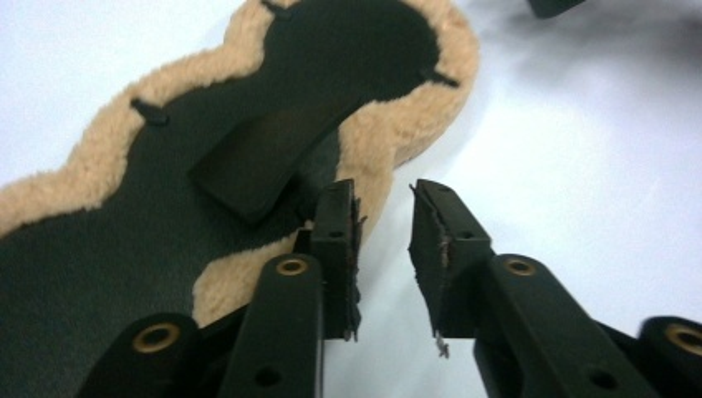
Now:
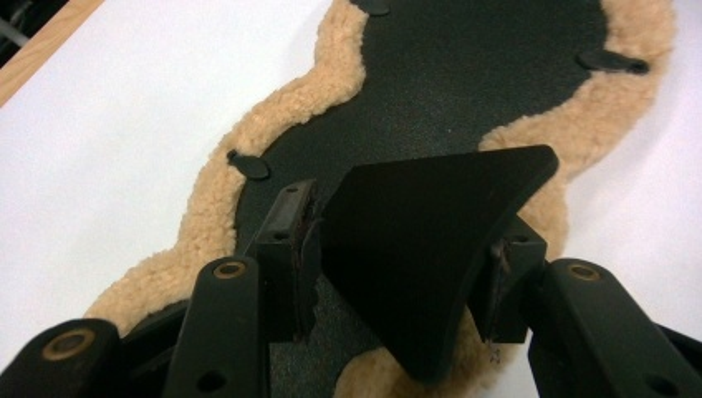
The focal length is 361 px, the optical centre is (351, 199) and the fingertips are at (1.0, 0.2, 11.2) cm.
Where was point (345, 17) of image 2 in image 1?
[254, 13]
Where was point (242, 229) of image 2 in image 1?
[135, 160]
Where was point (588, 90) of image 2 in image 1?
[419, 92]
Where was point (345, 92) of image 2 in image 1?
[244, 67]
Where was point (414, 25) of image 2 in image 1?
[309, 31]
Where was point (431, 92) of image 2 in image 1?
[312, 77]
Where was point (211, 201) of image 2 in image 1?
[107, 133]
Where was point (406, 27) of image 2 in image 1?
[302, 31]
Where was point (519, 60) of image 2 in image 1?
[377, 66]
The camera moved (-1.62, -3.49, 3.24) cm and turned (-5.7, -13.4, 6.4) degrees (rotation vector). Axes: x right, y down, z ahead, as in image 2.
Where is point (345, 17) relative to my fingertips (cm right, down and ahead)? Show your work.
In image 1: (254, 13)
Lens distortion: small
With the camera's turn undone = (254, 13) rotated by (5.7, 13.4, -6.4) degrees = (315, -18)
Shift in y = -18 − 17 = -35 px
Pixels from centre = -18 − 199 = -217 px
Depth = (focal length × move down − pixels from centre × move ahead) / shift = (361 × (-3.49) − (-217) × 3.24) / (-35) = (-1259.89 − (-703.08)) / (-35) = -556.81 / (-35) = 15.9 cm
Right of the camera = (x − centre x) × depth / focal length = (345 − 351) × 15.9 / 361 = -0.3 cm
Down from the camera = (y − centre y) × depth / focal length = (17 − 199) × 15.9 / 361 = -8.0 cm
Offset = (right, down, depth) − fingertips = (-0.3, -8.0, 15.9) − (1.0, 0.2, 11.2) = (-1.3, -8.2, 4.7) cm
Would the fingertips close on that exact spot? no
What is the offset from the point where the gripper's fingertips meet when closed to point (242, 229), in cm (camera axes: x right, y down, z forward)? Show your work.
In image 1: (135, 160)
Lens distortion: small
With the camera's turn undone = (135, 160) rotated by (5.7, 13.4, -6.4) degrees = (231, 147)
Shift in y = 147 − 229 = -82 px
Pixels from centre = 147 − 199 = -52 px
Depth = (focal length × move down − pixels from centre × move ahead) / shift = (361 × (-3.49) − (-52) × 3.24) / (-82) = (-1259.89 − (-168.48)) / (-82) = -1091.41 / (-82) = 13.3 cm
Right of the camera = (x − centre x) × depth / focal length = (242 − 351) × 13.3 / 361 = -4.0 cm
Down from the camera = (y − centre y) × depth / focal length = (229 − 199) × 13.3 / 361 = 1.1 cm
Offset = (right, down, depth) − fingertips = (-4.0, 1.1, 13.3) − (1.0, 0.2, 11.2) = (-5.0, 0.9, 2.1) cm
Would the fingertips close on that exact spot? no
